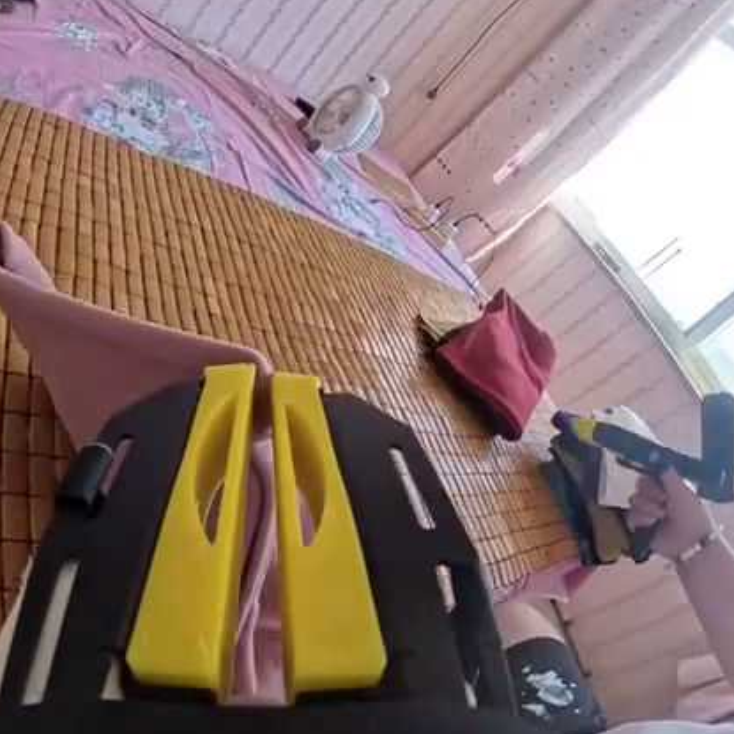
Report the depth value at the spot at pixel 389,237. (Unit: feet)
Around 5.4 ft.
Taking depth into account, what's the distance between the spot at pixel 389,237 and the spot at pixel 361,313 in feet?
Around 2.0 ft.
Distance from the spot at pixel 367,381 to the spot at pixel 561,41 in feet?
Around 8.8 ft.
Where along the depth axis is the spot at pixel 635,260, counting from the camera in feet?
Around 7.8 ft.
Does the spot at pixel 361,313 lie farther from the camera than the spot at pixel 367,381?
Yes.
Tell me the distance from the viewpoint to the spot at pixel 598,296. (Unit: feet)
Around 7.9 ft.
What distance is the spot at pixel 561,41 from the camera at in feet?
Around 8.0 ft.
